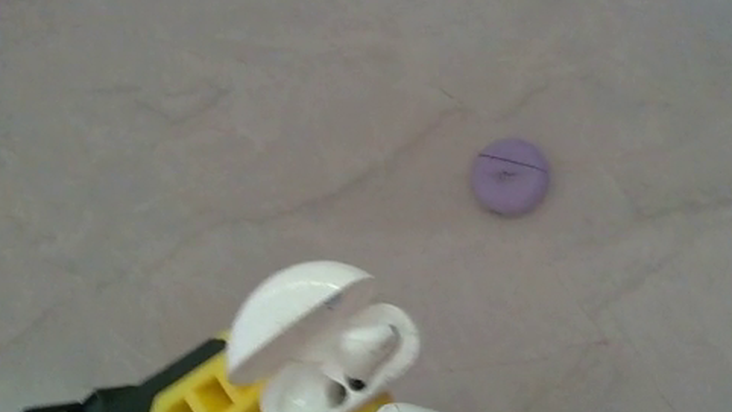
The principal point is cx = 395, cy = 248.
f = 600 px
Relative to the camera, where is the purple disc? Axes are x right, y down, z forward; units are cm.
(7.2, -4.5, 37.8)
